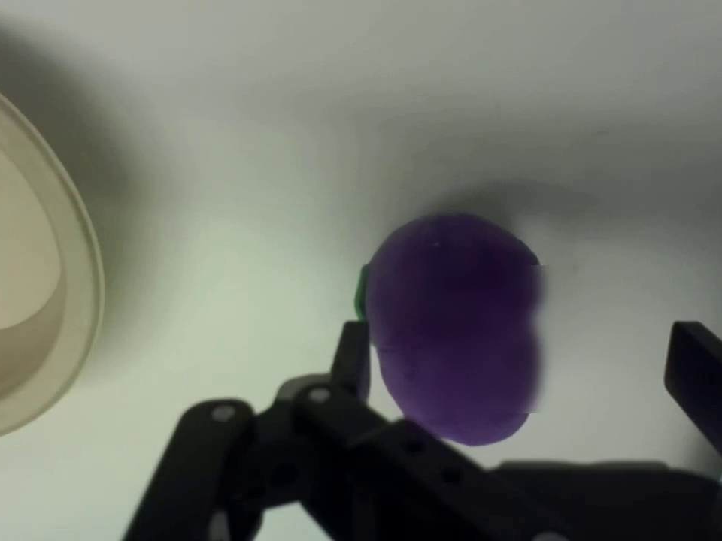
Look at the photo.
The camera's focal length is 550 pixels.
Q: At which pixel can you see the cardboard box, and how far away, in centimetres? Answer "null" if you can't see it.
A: null
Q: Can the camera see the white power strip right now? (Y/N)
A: N
Q: Any plushy in view? (Y/N)
A: Y
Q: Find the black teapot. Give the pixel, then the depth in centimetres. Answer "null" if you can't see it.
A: null
